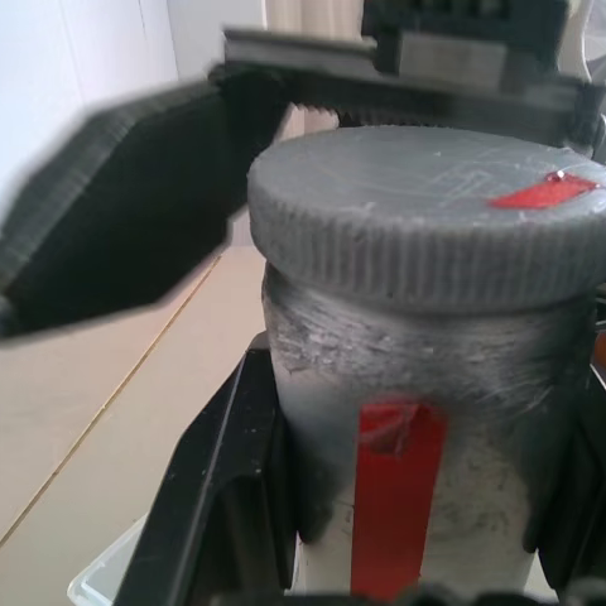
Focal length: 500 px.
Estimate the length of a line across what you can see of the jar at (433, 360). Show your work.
Real span ~ 4.0 cm
Opposite edges: (272, 365), (588, 356)
Apparent span = sqrt((588 - 272)**2 + (365 - 356)**2) = 316 px
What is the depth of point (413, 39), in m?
0.079
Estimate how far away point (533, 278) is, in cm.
5.1
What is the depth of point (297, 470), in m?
0.068
